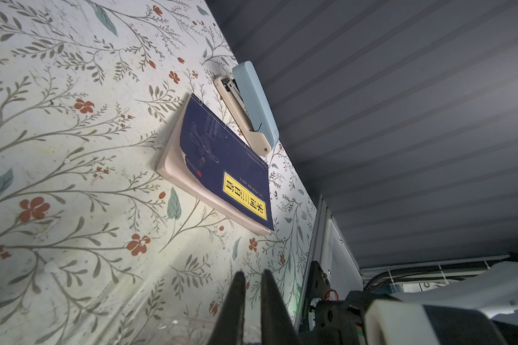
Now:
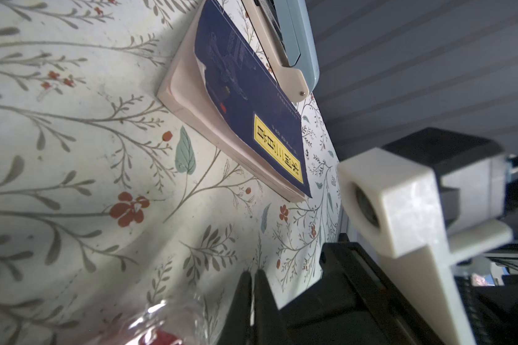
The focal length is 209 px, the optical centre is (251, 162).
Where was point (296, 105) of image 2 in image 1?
[264, 157]
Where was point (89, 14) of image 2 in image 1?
[117, 129]
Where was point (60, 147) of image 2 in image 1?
[101, 209]
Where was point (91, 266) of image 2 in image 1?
[116, 279]
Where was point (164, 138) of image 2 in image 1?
[160, 197]
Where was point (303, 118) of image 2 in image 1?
[272, 166]
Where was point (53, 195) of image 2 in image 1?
[97, 237]
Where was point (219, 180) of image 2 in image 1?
[198, 221]
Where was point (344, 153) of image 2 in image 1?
[315, 189]
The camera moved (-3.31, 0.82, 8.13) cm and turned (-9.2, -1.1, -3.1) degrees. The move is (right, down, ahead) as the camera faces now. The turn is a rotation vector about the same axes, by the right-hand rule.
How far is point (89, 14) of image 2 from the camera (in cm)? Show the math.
Match in image 1: (117, 129)
Lens distortion: small, but non-square pixels can throw off triangulation
Depth ≈ 11.8 cm
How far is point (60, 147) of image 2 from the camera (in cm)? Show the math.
Match in image 1: (101, 209)
Lens distortion: small
Corrected for the turn = (101, 209) rotated by (9.2, 1.1, 3.1) degrees = (108, 167)
Shift in x = 108 − 60 = 48 px
Pixels from centre = 108 − 251 = -143 px
Depth = (focal length × move right − pixels from centre × move ahead) / shift = (209 × (-3.31) − (-143) × 8.13) / 48 = (-691.79 − (-1162.59)) / 48 = 470.8 / 48 = 9.8 cm
